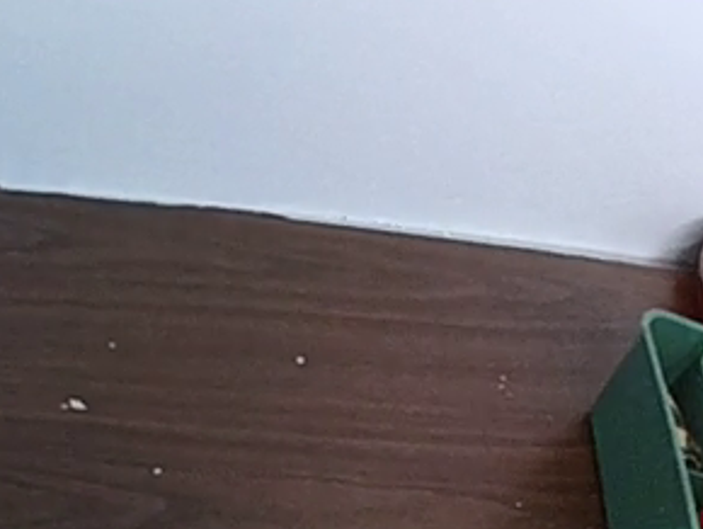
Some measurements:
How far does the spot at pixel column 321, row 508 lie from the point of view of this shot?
Around 0.402 m

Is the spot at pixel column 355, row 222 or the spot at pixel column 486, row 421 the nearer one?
The spot at pixel column 486, row 421

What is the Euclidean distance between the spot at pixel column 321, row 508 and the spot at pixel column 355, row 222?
Around 0.275 m

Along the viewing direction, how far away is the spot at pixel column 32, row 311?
Around 0.428 m

